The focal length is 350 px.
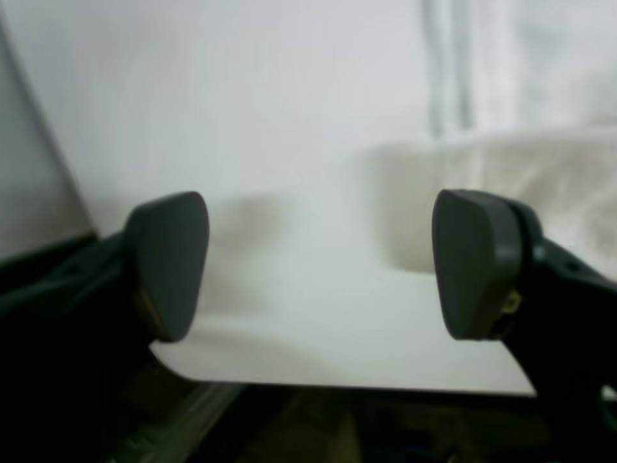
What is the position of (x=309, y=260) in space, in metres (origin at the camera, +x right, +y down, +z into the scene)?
(0.001, 0.020, 0.240)

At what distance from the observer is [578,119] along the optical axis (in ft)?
0.518

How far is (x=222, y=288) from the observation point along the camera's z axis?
280mm

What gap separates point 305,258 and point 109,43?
0.644 ft

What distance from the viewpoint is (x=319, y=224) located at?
0.750 feet

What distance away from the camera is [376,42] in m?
0.181

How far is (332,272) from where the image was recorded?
235 mm

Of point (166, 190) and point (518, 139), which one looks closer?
point (518, 139)

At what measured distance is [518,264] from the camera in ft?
0.224

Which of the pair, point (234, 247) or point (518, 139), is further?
point (234, 247)

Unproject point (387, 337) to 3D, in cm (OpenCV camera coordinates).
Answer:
(5.4, 7.2, 23.3)

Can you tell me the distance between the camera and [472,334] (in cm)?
8.0

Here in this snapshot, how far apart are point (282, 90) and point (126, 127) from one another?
0.428 ft

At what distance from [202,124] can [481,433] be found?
60.4 centimetres

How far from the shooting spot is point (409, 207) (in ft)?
0.664

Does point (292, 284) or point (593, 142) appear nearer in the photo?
point (593, 142)

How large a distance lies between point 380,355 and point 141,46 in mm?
261

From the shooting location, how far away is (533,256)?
6.7cm

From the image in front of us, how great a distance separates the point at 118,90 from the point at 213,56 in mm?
84

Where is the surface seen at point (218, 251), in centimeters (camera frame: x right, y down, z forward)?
(-6.7, 1.5, 27.0)

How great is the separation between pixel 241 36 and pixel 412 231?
0.152 m
